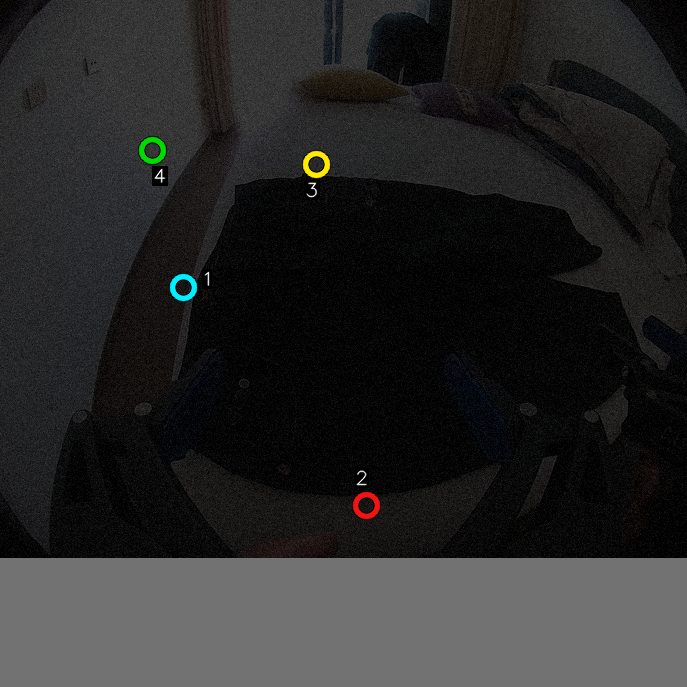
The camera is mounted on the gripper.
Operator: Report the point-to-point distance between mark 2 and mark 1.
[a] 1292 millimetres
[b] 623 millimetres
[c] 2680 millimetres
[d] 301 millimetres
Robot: a
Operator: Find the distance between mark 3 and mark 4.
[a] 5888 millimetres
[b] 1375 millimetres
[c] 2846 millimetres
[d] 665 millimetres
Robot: b
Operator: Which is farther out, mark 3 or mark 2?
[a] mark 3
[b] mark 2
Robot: a
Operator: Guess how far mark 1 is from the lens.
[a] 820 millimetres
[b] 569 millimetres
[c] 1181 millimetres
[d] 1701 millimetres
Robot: c
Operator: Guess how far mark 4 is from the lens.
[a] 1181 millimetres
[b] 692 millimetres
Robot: a
